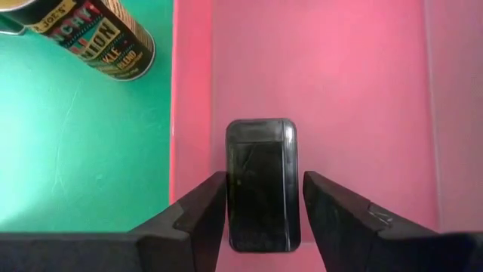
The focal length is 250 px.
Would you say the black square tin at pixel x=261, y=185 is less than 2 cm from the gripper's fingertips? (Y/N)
Y.
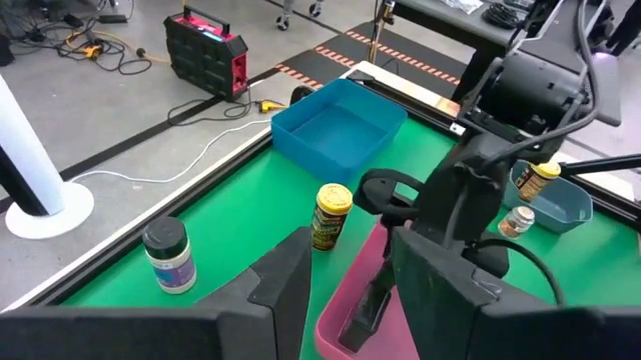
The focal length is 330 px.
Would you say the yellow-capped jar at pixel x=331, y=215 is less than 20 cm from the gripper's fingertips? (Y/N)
N.
